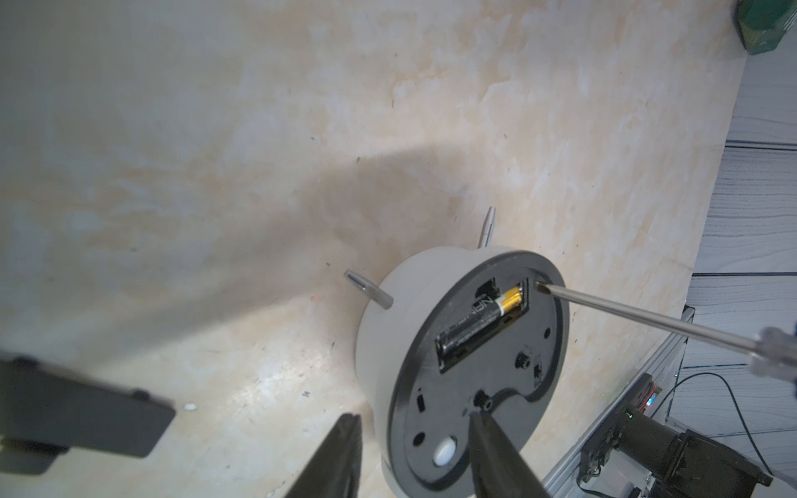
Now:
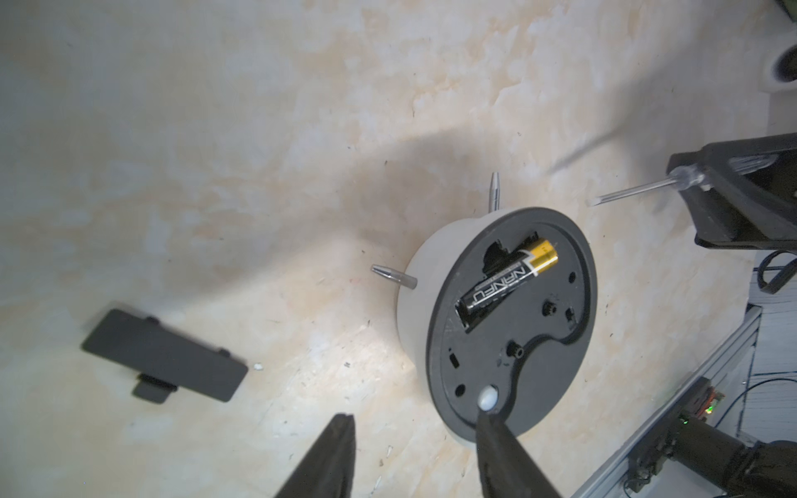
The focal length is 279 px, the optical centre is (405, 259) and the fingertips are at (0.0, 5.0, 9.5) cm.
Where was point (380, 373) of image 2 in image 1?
[345, 400]
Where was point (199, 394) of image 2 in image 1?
[103, 452]
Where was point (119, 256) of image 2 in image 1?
out of view
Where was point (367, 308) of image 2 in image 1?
[332, 328]
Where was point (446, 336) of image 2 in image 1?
[420, 374]
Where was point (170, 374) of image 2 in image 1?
[56, 434]
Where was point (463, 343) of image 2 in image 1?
[433, 384]
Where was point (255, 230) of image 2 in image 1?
[183, 238]
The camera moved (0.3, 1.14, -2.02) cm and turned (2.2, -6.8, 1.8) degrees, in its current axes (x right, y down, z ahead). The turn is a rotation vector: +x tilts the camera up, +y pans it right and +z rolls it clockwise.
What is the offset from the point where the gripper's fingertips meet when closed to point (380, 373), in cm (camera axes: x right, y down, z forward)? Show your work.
In image 1: (345, 400)
Lens distortion: small
Without the rotation = (345, 400) rotated by (-2.2, 6.8, -1.8) degrees = (383, 412)
Disparity in y = 412 - 373 = 39 px
Pixels from centre = 412 - 259 = 153 px
Depth = (focal length * move down - pixels from centre * move ahead) / disparity = (279 * 1.14 - 153 * (-2.02)) / 39 = (318.06 - (-309.06)) / 39 = 627.12 / 39 = 16.1 cm
Right of the camera: about -1.5 cm
Down from the camera: about 6.2 cm
Offset = (right, down, depth) - fingertips = (-1.5, 6.2, 16.1) - (0.0, 5.0, 9.5) = (-1.5, 1.2, 6.6) cm
Between the fingers? no
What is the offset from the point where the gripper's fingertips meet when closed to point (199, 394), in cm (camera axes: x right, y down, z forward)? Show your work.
In image 1: (103, 452)
Lens distortion: small
Without the rotation = (103, 452) rotated by (-2.2, 6.8, -1.8) degrees = (166, 454)
Disparity in y = 454 - 394 = 60 px
Pixels from centre = 454 - 259 = 195 px
Depth = (focal length * move down - pixels from centre * move ahead) / disparity = (279 * 1.14 - 195 * (-2.02)) / 60 = (318.06 - (-393.9)) / 60 = 711.96 / 60 = 11.9 cm
Right of the camera: about -8.8 cm
Down from the camera: about 5.4 cm
Offset = (right, down, depth) - fingertips = (-8.8, 5.4, 11.9) - (0.0, 5.0, 9.5) = (-8.8, 0.4, 2.4) cm
Between the fingers? no
